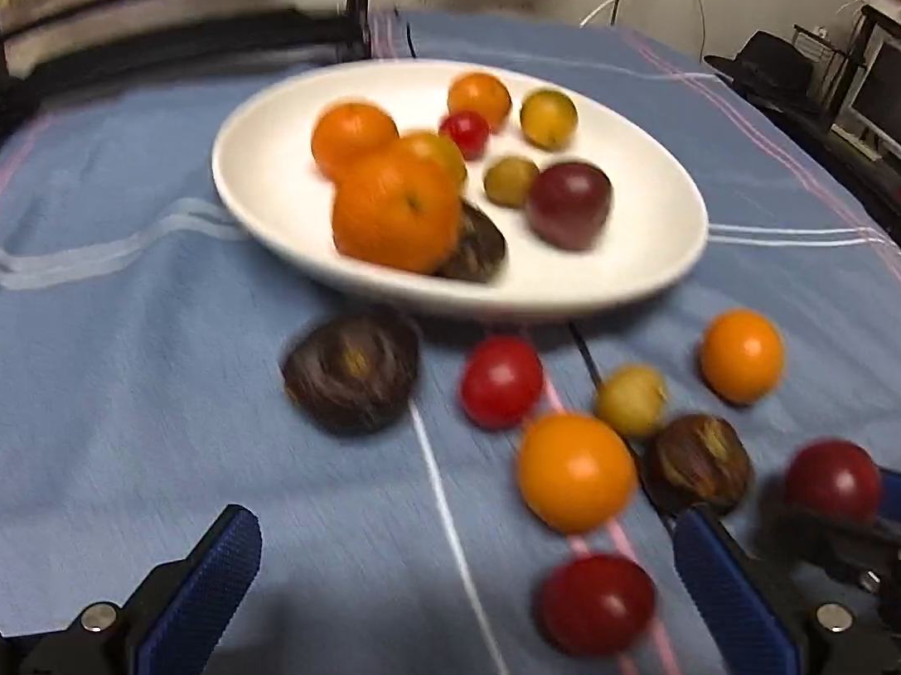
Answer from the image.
Grasp planning: width of the red tomato at pixel column 503, row 372? Roughly is fine. -> 1 inch
What's nearer the camera in this picture, the red tomato at pixel column 503, row 372 or the white plate at pixel column 268, row 181? -> the red tomato
Please report the distance between the lens and the orange fruit at pixel column 397, row 211. Roughly is fine. -> 6 inches
